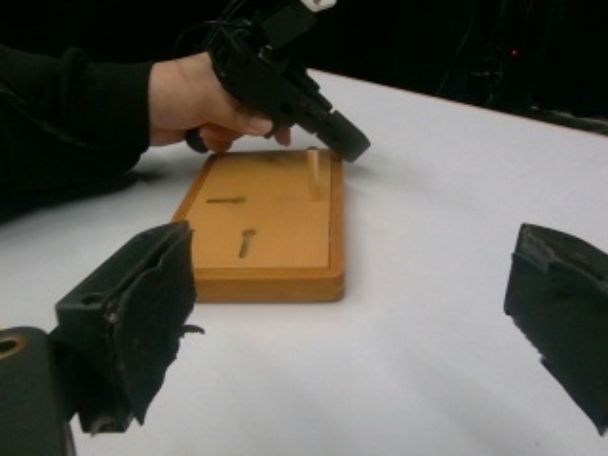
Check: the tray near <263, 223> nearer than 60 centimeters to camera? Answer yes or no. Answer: yes
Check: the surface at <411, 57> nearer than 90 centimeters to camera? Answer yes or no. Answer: no
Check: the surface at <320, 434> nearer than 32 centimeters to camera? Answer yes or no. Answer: yes
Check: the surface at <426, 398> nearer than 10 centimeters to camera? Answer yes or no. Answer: no
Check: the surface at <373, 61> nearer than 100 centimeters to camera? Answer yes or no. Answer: no
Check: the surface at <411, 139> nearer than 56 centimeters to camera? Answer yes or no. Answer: yes
